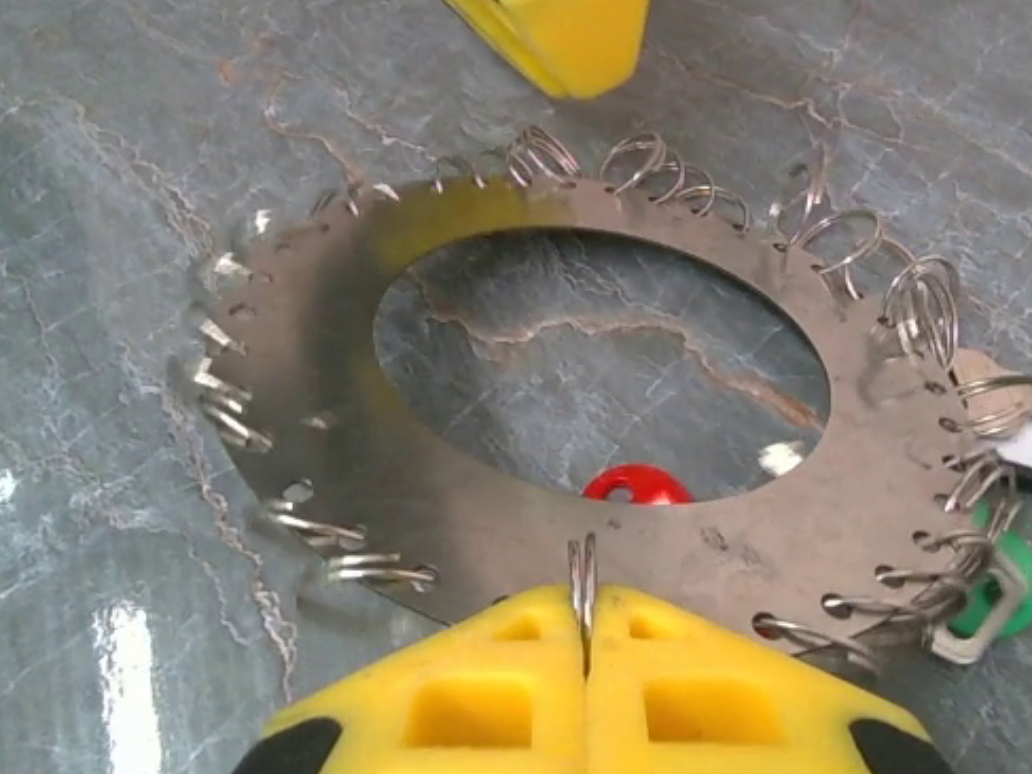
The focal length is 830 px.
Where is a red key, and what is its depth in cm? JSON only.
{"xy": [649, 484], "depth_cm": 15.9}
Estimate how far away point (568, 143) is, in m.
0.236
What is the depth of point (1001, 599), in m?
0.147
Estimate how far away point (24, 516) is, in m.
0.165
